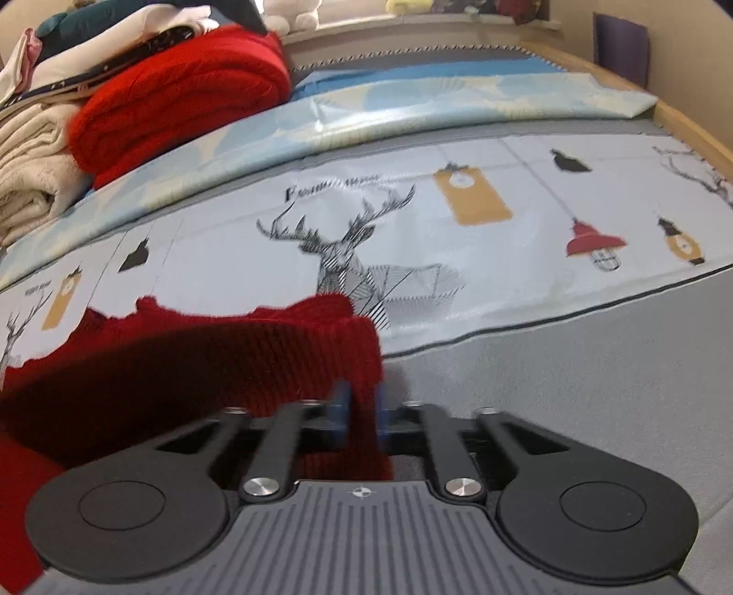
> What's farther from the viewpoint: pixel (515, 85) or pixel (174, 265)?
Pixel (515, 85).
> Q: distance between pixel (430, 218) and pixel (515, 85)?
Roughly 0.541 m.
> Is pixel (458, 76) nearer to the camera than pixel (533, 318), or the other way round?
Pixel (533, 318).
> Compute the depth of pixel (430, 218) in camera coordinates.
Roughly 0.338 m.
